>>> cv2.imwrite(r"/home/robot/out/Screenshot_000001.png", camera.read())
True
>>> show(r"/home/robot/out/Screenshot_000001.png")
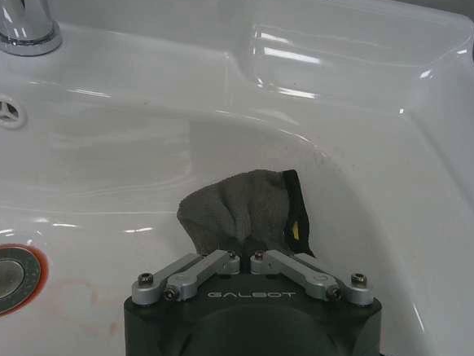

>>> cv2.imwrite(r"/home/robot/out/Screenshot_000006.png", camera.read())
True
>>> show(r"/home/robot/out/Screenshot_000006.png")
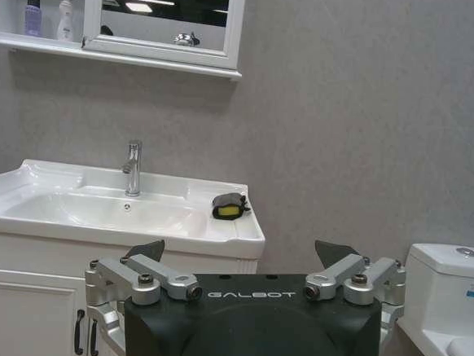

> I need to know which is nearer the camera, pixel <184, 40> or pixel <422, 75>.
Pixel <184, 40>.
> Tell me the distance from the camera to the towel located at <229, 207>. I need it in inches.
32.7 in.
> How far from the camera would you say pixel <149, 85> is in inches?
35.5 in.
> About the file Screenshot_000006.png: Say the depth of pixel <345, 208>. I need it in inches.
40.8 in.
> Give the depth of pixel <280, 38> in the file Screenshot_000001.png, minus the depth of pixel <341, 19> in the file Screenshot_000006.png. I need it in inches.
-23.3 in.
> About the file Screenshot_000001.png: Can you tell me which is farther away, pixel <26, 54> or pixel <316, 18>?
Pixel <316, 18>.
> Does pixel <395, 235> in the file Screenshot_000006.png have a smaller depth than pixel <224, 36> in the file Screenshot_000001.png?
No.
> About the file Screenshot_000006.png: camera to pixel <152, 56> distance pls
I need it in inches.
30.7 in.
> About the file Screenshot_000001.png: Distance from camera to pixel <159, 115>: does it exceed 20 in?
No.
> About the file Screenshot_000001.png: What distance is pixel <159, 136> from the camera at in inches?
10.7 in.
